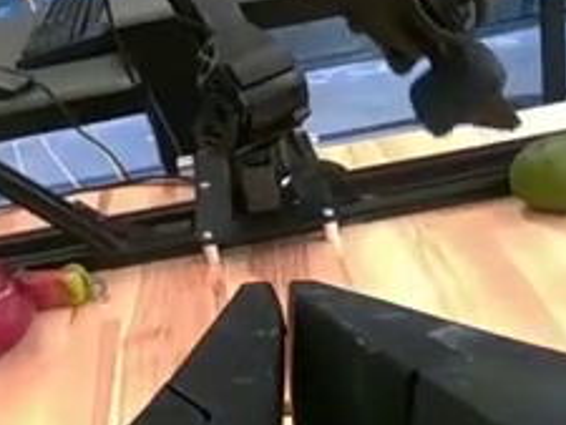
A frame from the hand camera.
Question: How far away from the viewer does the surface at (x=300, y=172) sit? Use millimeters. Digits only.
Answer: 730

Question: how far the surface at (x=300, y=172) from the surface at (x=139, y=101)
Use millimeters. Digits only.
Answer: 388

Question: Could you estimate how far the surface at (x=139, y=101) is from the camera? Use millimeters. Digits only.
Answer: 1042

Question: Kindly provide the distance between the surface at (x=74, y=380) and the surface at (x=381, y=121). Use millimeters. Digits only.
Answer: 2475

